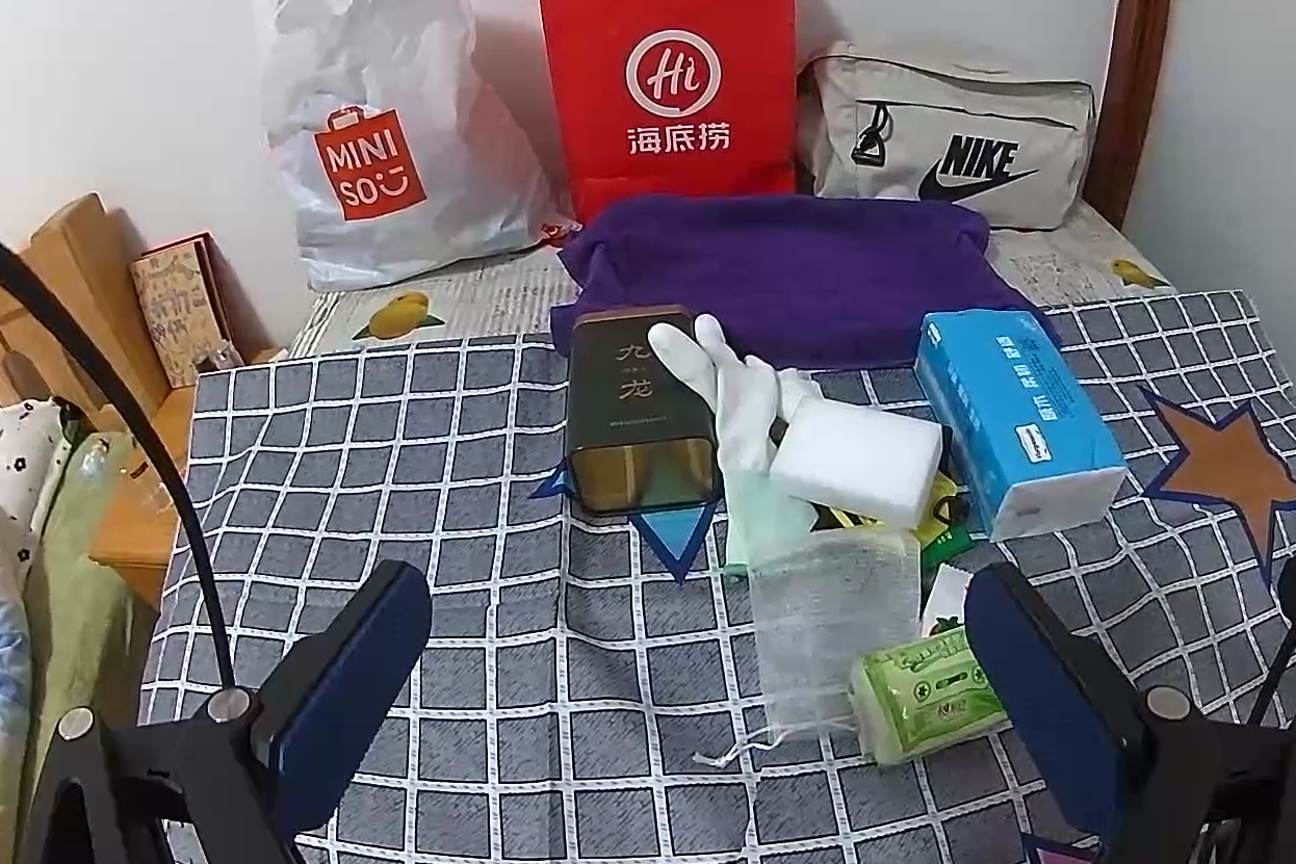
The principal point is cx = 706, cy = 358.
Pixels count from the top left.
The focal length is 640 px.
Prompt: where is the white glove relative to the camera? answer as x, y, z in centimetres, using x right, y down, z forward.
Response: (1.5, -0.3, 36.3)

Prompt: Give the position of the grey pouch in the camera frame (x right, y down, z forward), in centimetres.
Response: (24.8, -24.1, 56.5)

